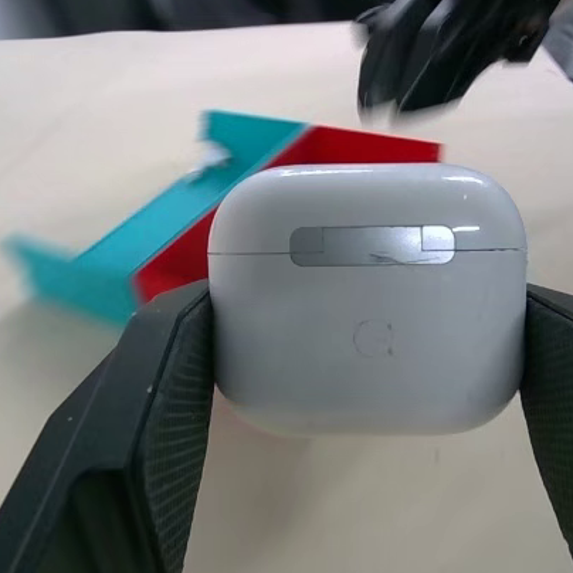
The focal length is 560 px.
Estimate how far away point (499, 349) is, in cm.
8.8
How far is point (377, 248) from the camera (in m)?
0.088
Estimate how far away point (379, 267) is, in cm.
8.8
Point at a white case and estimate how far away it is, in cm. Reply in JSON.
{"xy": [369, 294], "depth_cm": 8.8}
